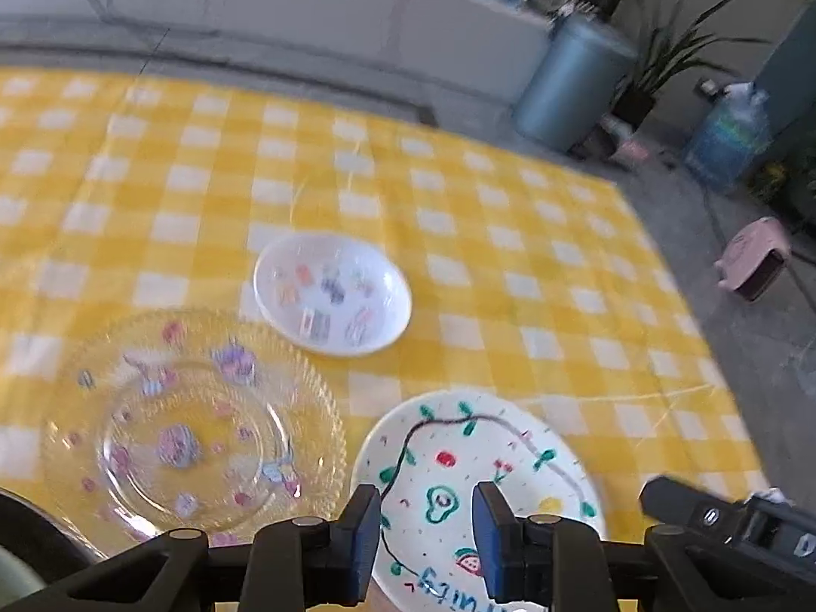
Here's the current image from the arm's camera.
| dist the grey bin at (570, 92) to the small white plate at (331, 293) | 1.378 m |
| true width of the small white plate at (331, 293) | 0.093 m |
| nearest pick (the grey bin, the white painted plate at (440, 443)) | The white painted plate |
